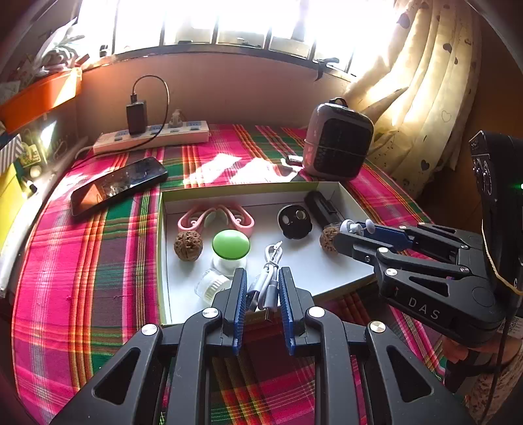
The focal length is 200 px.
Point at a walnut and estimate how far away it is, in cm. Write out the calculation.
Location: (189, 242)
Endpoints: (188, 230), (188, 260)
Apparent size = 260 - 230 = 30 px
Actual size ≈ 2.8 cm
Distance from the camera = focal length * actual size / apparent size = 200 * 2.8 / 30 = 18.7 cm
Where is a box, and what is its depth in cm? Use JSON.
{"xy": [327, 275], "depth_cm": 20.3}
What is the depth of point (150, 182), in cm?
25.2
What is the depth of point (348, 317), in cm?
17.1
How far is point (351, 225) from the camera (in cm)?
15.8
